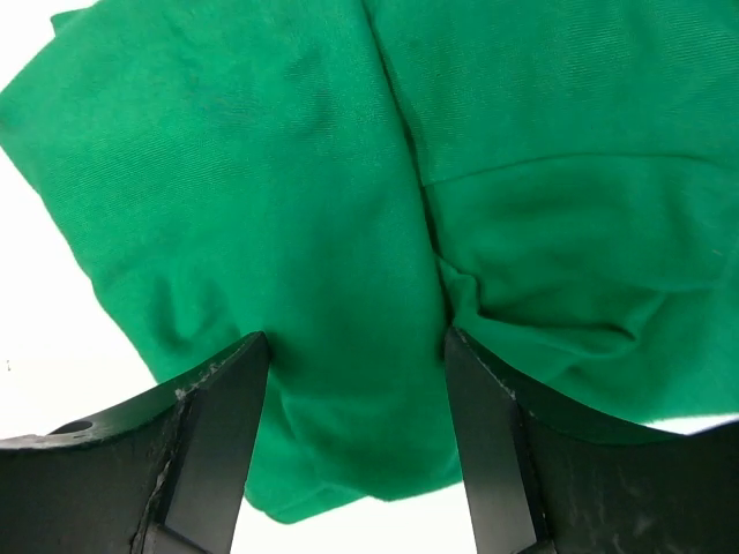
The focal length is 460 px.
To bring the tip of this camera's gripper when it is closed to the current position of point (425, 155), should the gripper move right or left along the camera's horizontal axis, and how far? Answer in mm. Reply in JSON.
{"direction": "right", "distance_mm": 22}

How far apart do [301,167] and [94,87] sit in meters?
0.078

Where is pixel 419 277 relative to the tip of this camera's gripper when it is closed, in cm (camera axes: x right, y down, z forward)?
(2.1, -2.0, -0.2)

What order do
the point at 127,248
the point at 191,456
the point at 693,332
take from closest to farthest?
the point at 191,456 → the point at 693,332 → the point at 127,248

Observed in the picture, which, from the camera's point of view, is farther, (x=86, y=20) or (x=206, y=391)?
(x=86, y=20)

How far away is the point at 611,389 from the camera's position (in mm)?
156

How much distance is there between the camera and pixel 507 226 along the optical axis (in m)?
0.140

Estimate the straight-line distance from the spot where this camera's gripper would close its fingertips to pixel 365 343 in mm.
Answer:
5

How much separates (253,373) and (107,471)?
0.070 m

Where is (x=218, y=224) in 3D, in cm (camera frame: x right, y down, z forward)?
(-5.1, -1.9, 15.1)

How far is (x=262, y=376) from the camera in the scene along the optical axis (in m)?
0.141

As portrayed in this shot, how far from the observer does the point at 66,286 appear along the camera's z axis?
0.255 m

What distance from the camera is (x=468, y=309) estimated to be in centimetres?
15.1

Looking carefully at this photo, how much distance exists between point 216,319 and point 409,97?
10.2 cm

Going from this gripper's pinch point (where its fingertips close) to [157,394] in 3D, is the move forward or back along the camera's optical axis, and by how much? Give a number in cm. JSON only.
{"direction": "back", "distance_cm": 5.6}

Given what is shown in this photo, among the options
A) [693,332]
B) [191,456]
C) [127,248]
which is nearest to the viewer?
[191,456]

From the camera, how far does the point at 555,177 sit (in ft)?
0.425

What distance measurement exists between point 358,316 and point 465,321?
1.41 inches

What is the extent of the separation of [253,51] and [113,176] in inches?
2.55

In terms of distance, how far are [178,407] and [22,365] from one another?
29.3 centimetres

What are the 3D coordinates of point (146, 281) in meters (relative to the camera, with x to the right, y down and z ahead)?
(-0.083, 0.000, 0.168)

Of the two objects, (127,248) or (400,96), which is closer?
(400,96)

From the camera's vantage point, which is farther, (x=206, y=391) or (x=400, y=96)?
(x=400, y=96)

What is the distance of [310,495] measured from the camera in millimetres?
185

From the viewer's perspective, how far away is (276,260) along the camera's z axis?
147mm

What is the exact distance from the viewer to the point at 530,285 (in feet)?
0.478

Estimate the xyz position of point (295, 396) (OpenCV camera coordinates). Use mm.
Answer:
(-27, 41, 161)
